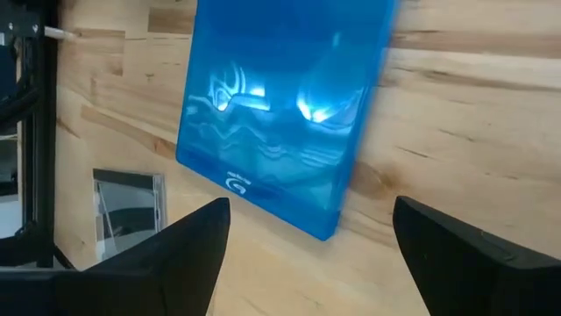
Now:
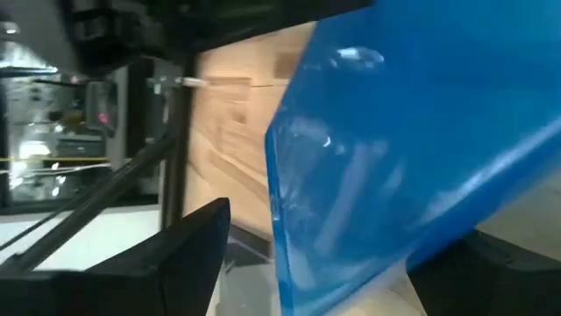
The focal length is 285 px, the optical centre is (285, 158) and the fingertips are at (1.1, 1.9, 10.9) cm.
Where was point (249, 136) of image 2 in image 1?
[127, 88]
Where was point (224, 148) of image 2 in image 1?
[101, 102]
